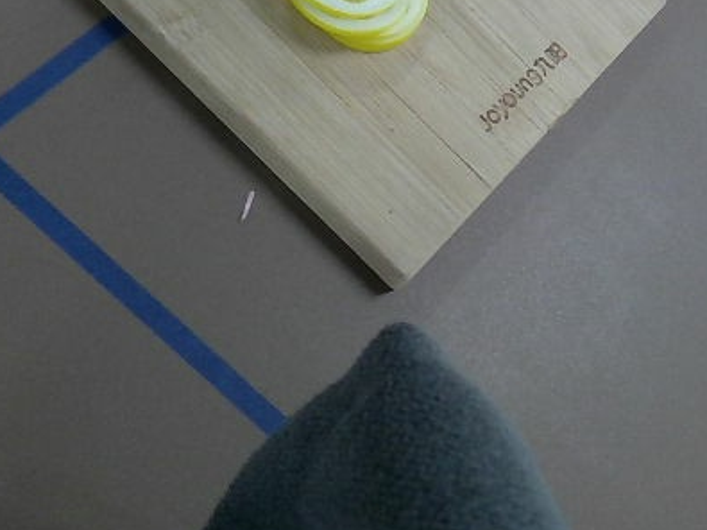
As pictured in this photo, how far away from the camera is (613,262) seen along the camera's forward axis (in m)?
0.403

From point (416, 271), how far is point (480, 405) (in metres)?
0.180

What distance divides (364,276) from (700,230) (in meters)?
0.190

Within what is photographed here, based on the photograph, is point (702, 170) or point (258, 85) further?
point (702, 170)

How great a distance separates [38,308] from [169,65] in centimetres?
11.6

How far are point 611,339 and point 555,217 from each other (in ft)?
0.211

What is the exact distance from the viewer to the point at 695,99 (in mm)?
451

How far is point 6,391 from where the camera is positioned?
0.311 m

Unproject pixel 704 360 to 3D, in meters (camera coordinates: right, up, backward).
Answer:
(0.174, -0.048, -0.402)

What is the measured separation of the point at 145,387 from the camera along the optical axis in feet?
1.065

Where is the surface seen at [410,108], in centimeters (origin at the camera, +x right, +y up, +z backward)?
(2.6, 7.2, -37.7)

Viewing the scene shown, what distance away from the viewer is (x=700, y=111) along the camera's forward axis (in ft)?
1.475

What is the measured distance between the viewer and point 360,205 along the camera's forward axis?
35.6cm

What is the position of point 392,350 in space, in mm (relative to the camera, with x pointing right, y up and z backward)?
(9, -20, -193)

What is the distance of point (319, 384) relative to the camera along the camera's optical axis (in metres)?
0.343

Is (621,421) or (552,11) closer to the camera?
(621,421)

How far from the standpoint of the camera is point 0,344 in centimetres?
31.4

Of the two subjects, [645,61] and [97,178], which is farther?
[645,61]

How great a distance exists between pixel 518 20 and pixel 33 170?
23.9 cm

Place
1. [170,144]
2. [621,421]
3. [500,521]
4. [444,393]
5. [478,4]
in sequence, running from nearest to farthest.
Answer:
[500,521]
[444,393]
[170,144]
[621,421]
[478,4]

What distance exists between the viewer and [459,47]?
394mm

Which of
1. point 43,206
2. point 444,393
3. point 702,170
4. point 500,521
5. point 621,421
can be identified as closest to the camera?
point 500,521

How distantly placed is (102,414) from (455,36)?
0.762 feet
